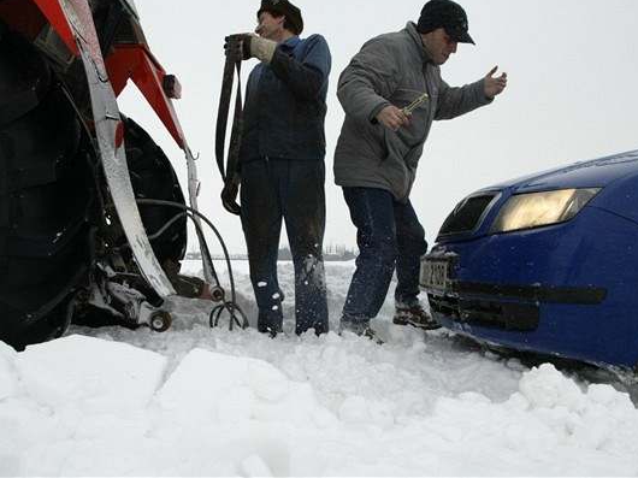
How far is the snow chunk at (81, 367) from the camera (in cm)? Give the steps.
Endpoints: (15, 366), (164, 374)
Physical span ≈ 35.3 cm
Span in the image = sqrt((164 - 15)^2 + (374 - 366)^2) = 149 px
Focal length ≈ 630 px
Distance from the camera = focal length * physical span / span in the image = 630 * 35.3 / 149 = 149.3 cm
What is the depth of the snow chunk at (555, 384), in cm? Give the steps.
Endpoints: (518, 388), (581, 388)
Physical span ≈ 18.0 cm
Span in the image = 581 - 518 = 63 px
Distance from the camera = focal length * physical span / span in the image = 630 * 18.0 / 63 = 180.0 cm
